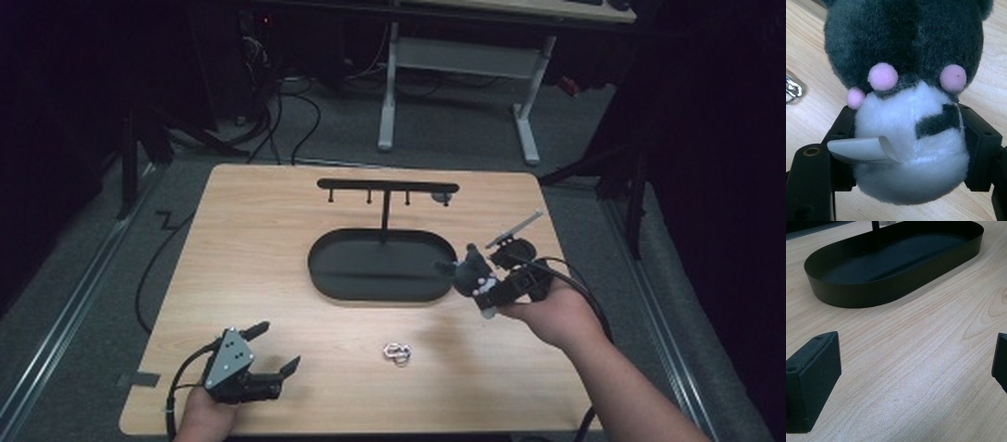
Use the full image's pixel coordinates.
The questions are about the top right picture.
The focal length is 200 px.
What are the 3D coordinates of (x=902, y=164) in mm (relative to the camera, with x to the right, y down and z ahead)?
(2, 19, 69)

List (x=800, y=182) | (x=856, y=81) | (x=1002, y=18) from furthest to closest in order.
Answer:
(x=1002, y=18) > (x=856, y=81) > (x=800, y=182)

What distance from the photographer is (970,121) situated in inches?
3.40

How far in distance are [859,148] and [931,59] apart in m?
0.040

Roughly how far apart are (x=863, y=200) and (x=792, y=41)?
8.14 inches

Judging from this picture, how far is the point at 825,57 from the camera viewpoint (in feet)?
0.767

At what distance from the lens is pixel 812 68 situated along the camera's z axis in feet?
0.768

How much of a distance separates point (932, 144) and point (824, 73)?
0.650ft

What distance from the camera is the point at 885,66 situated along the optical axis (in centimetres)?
7.1

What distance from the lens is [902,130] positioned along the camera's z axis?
7.0cm

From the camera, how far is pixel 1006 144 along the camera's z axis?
0.736ft

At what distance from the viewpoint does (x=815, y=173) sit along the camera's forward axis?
0.059m

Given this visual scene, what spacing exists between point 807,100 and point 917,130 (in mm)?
200

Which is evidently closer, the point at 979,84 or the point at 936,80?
the point at 936,80

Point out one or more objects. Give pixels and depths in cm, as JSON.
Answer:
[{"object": "plush toy", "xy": [908, 92], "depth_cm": 7.2}]

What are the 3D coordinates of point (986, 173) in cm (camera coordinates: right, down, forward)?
(3.5, 2.4, 7.9)

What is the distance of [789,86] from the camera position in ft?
0.758

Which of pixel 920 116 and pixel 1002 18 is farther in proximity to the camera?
pixel 1002 18
